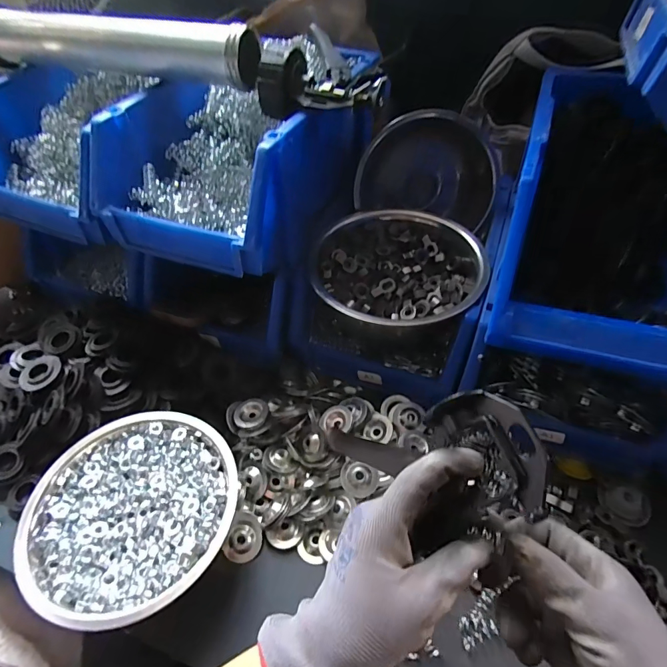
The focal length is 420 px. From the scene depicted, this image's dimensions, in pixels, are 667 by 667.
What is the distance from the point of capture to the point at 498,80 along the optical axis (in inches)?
22.13

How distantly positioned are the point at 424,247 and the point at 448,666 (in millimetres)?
431

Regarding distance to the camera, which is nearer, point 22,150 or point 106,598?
point 106,598

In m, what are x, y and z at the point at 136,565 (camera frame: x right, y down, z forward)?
(-0.169, 0.199, 0.363)

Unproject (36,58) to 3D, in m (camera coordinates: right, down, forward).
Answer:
(-0.376, -0.348, 0.536)

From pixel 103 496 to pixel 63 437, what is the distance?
9.9cm

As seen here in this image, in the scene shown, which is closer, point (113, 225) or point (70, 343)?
point (113, 225)

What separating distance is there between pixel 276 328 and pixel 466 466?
30.4cm

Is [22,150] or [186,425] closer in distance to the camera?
[186,425]

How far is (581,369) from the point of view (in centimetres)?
42.2

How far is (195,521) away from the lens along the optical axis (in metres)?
0.376

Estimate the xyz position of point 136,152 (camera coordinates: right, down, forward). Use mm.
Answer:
(-214, -197, 460)

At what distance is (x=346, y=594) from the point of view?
0.773 feet

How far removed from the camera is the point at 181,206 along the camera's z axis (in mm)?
453

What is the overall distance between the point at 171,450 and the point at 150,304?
0.204 m

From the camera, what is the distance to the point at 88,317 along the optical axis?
0.554 metres

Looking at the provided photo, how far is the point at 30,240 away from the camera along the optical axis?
0.604 meters

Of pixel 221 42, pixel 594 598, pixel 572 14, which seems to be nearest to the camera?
pixel 594 598

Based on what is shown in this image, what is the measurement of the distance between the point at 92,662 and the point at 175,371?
368mm

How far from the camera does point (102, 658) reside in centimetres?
52.4

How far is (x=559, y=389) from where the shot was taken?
0.431 meters

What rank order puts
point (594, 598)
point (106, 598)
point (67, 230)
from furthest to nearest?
point (67, 230), point (106, 598), point (594, 598)

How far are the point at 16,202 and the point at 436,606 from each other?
57.8 cm
